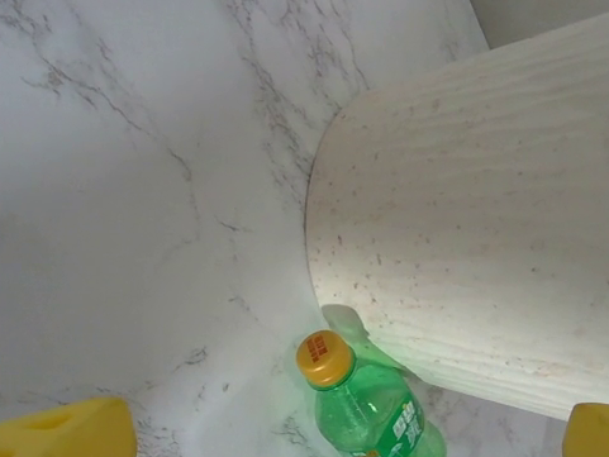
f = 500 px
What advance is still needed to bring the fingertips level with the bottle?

The gripper's remaining advance to be level with the bottle is 5.7 inches.

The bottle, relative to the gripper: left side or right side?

To line up with the bottle, the gripper must shift right.

